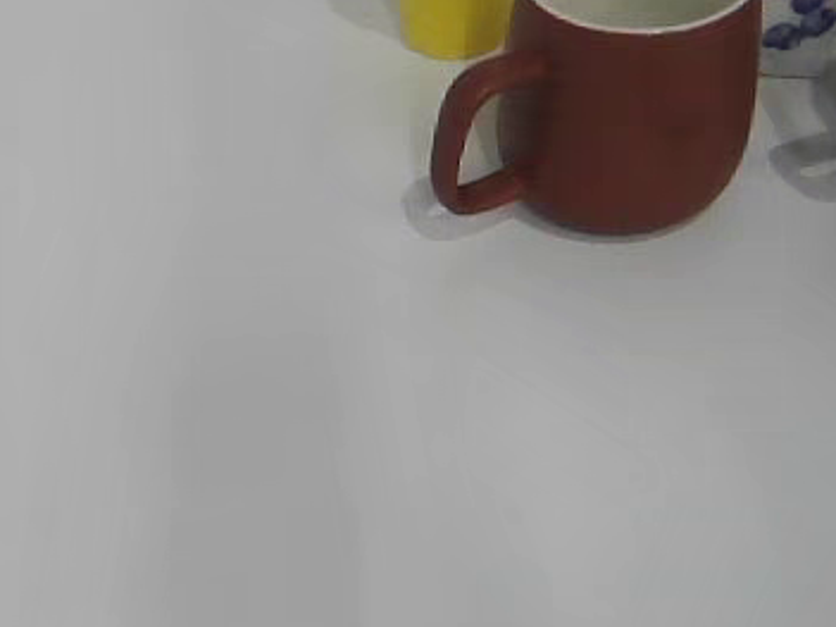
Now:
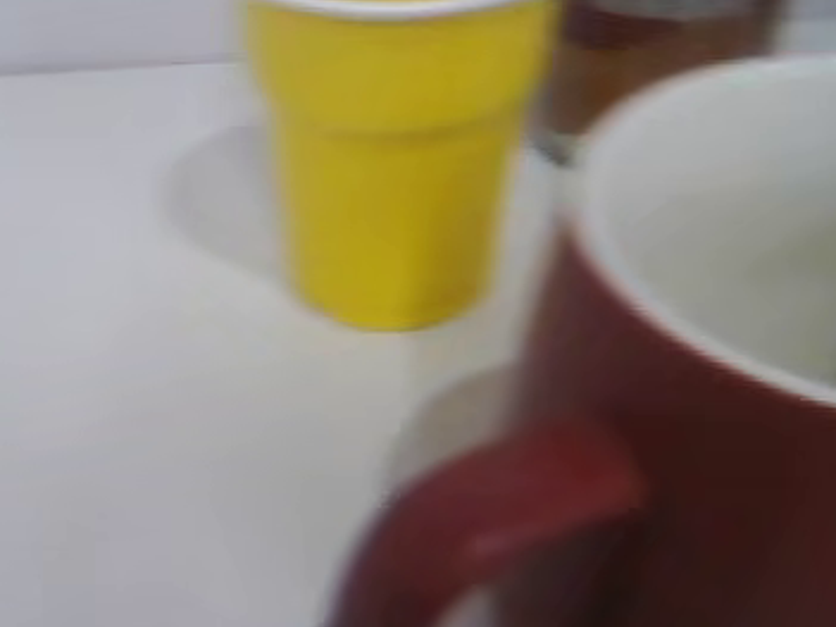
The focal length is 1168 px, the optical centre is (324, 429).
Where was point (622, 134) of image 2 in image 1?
out of view
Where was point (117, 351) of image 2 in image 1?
[318, 74]
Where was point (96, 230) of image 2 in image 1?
[296, 17]
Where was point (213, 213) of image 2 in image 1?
[358, 6]
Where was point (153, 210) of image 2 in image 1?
[325, 6]
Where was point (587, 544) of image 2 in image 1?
[527, 97]
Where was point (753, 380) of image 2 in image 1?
[571, 20]
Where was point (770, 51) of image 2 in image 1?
out of view
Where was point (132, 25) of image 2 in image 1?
out of view
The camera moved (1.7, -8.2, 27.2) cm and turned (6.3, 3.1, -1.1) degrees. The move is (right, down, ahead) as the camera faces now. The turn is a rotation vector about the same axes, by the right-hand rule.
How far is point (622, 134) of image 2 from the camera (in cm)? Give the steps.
Same point in image 1: out of view, so can't triangulate
Depth ≈ 15.6 cm
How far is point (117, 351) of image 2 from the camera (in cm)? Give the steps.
Same point in image 1: (318, 74)
Lens distortion: small
Without the rotation = (318, 74) rotated by (-6.3, -3.1, 1.1) degrees = (261, 209)
Parallax in x = 261 - 117 = 144 px
Pixels from centre = 261 - 324 = -63 px
Depth = (focal length · move right - pixels from centre · move ahead) / parallax = (1168 · 1.7 - (-63) · 27.2) / 144 = (1985.6 - (-1713.6)) / 144 = 3699.2 / 144 = 25.7 cm
